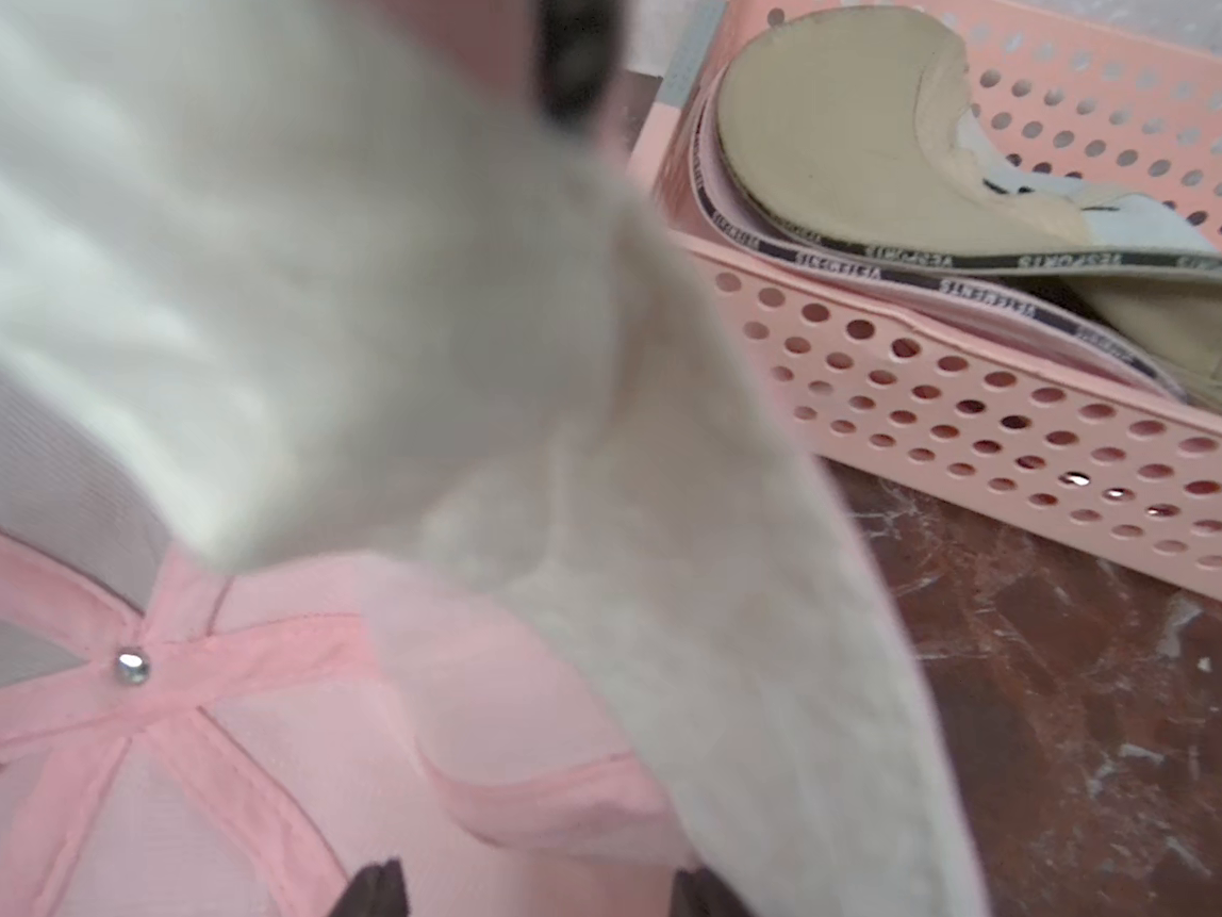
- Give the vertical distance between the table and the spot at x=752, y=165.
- 9.2 cm
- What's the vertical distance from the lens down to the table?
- 23.7 cm
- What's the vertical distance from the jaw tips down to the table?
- 13.0 cm
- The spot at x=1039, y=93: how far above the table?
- 5.1 cm
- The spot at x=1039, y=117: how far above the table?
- 4.2 cm
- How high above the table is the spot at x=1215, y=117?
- 6.3 cm
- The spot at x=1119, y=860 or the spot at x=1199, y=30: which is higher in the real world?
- the spot at x=1199, y=30
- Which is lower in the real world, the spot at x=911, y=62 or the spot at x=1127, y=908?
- the spot at x=1127, y=908
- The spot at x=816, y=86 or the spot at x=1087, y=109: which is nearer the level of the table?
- the spot at x=1087, y=109
